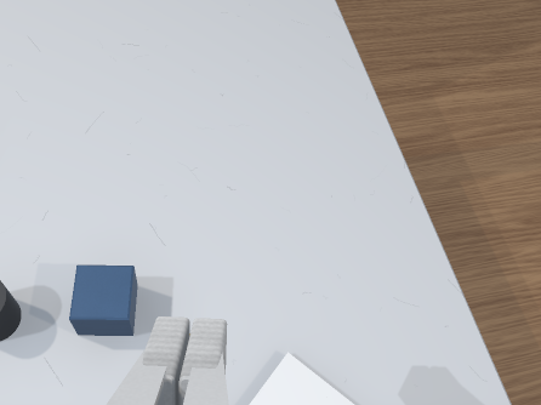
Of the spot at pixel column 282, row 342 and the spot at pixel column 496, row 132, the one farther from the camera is the spot at pixel column 496, row 132.
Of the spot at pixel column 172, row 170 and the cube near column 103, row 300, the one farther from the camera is the spot at pixel column 172, row 170.
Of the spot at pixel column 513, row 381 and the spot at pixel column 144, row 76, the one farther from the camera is the spot at pixel column 513, row 381.
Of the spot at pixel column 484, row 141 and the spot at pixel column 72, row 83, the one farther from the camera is the spot at pixel column 484, row 141.
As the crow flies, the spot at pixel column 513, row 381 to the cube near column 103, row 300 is 879 mm.
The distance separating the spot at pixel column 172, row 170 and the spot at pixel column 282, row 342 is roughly 127 mm.
